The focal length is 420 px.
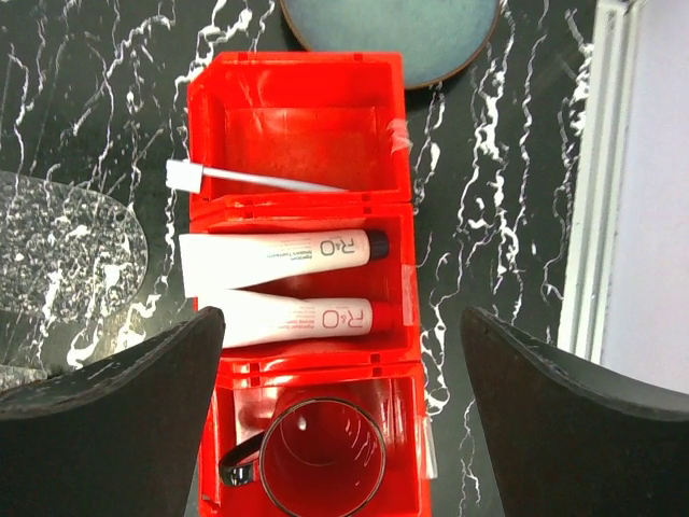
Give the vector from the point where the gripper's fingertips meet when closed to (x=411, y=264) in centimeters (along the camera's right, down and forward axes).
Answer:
(4.9, -1.8, 17.0)

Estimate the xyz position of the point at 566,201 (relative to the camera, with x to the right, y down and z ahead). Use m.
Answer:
(0.220, -0.062, 0.422)

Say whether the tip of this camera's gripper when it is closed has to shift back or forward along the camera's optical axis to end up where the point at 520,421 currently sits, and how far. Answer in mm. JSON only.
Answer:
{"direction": "back", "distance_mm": 50}

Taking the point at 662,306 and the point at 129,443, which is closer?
the point at 129,443

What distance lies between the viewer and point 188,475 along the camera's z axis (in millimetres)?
115

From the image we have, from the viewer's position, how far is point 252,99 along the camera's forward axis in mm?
380

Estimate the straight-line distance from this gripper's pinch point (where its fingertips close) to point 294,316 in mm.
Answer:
197

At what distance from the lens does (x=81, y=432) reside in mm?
68

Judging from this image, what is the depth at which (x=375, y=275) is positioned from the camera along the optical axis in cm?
39.1

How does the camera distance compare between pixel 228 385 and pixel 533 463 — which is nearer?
pixel 533 463

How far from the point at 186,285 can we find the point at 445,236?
0.237m

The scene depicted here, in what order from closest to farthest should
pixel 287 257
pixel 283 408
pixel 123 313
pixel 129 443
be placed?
1. pixel 129 443
2. pixel 283 408
3. pixel 287 257
4. pixel 123 313

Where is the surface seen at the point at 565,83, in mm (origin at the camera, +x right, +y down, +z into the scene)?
(225, -186, 432)

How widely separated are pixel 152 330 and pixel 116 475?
32.6 centimetres

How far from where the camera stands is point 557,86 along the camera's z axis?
0.431 meters

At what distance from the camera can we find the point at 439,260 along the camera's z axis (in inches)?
15.94

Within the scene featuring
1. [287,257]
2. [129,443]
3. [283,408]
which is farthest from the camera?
[287,257]

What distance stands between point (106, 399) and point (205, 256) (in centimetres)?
26.8

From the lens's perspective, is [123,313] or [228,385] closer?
[228,385]

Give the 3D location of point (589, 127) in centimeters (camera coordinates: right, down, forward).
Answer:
(25.0, -14.0, 43.3)

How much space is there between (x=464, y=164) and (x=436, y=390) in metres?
0.220

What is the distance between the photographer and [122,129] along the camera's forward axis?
1.268 feet

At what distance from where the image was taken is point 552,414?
84 millimetres

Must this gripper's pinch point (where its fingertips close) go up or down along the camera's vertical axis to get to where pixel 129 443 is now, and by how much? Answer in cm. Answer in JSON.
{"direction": "down", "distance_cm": 1.7}

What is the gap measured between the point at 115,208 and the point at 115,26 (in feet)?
0.571

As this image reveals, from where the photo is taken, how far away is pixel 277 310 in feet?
1.111

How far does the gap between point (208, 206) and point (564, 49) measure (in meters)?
0.394
